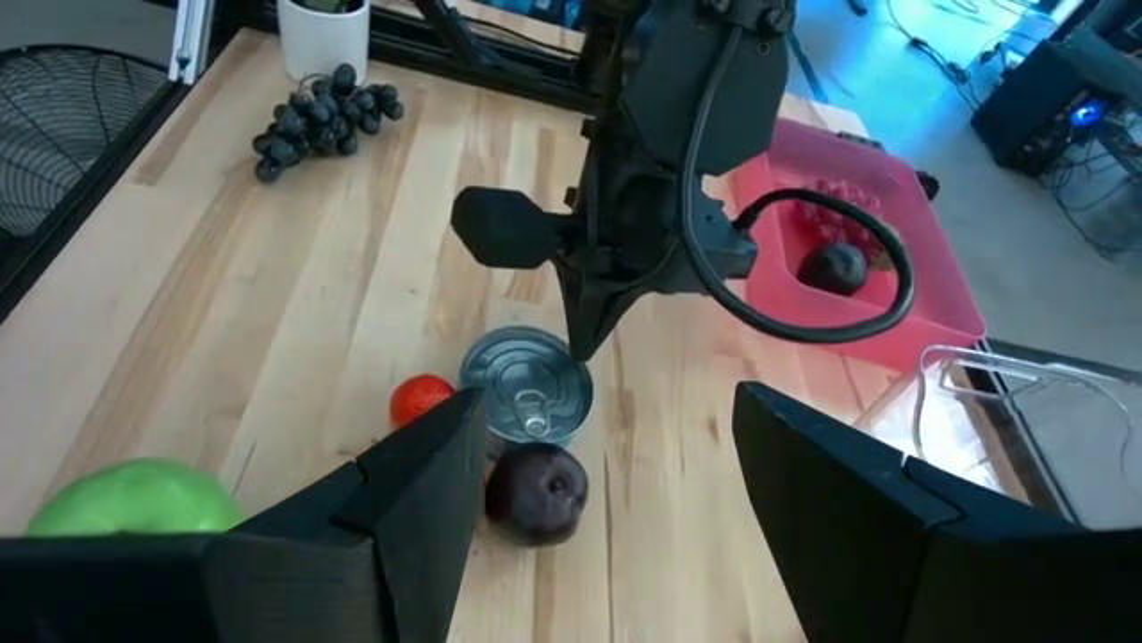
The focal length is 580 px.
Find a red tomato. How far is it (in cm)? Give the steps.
Position in the image: (425, 390)
Edge pixels: (391, 412), (442, 379)
Apparent size = sqrt((442 - 391)^2 + (412 - 379)^2) = 61 px
Actual size ≈ 3.5 cm
Distance from the camera = focal length * actual size / apparent size = 580 * 3.5 / 61 = 33.3 cm
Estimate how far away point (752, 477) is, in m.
0.098
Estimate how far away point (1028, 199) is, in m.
2.856
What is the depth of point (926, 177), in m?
0.676
